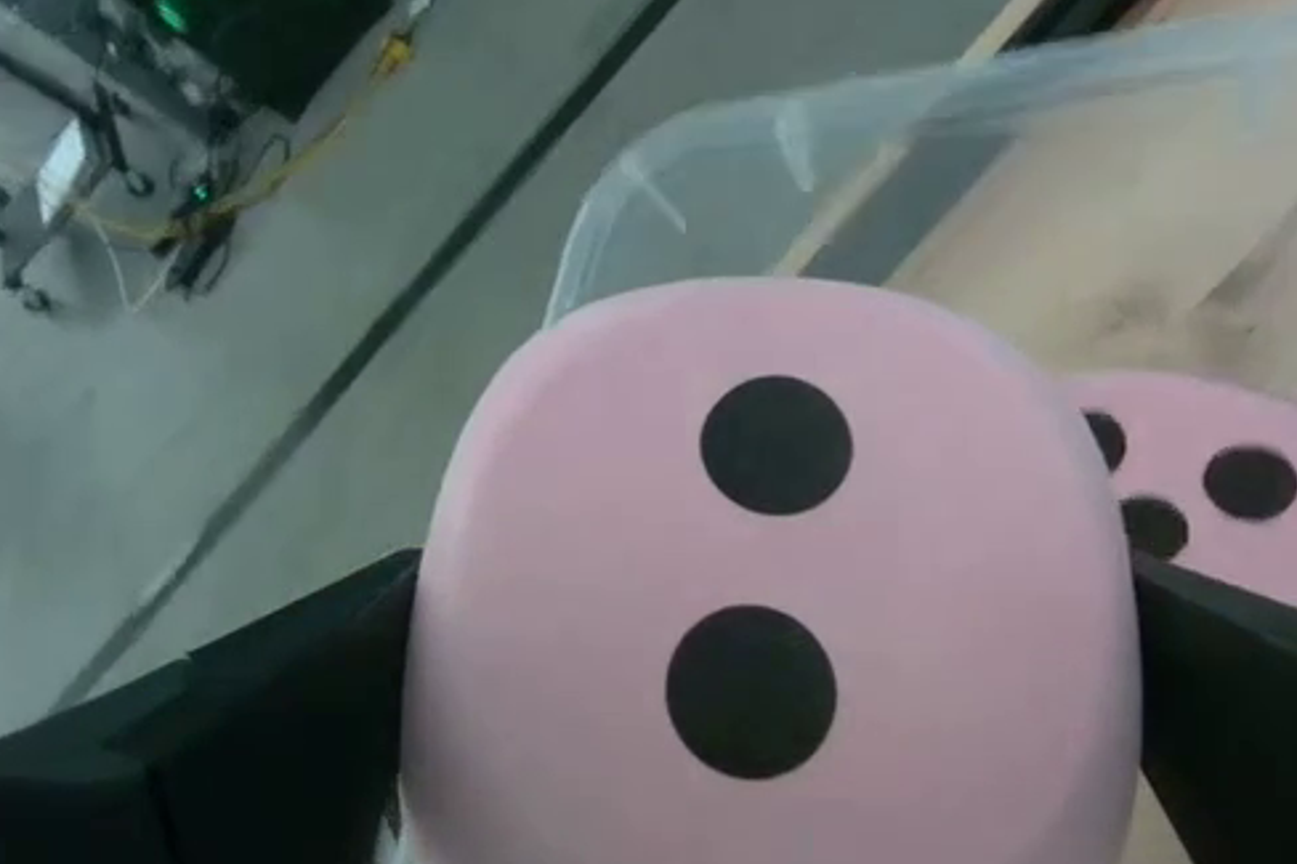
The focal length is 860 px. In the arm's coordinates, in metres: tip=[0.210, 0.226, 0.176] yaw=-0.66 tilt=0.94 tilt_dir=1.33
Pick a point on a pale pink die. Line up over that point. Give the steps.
Pale pink die: at (772, 692)
Going straight down, the gripper lands at: (770, 583)
Error right in the image ≈ 0.007 m
Error up in the image ≈ -0.017 m
Image right, in the arm's axes = (cos(yaw), sin(yaw)) = (cos(-0.66), sin(-0.66)) = (0.790, -0.613)
Image up, in the arm's axes = (-sin(yaw), cos(yaw)) = (0.613, 0.790)
Move = error right × image right + error up × image up = 0.007 × (0.790, -0.613) + (-0.017) × (0.613, 0.790) = (-0.005, -0.018) m
Target = tip + move = (0.210, 0.226) + (-0.005, -0.018) = (0.205, 0.208) m
Distance to move = √((-0.005)² + (-0.018)²) = 0.019 m
Lined up before moving (within 0.02 m)? 0.019 < 0.02, so yes
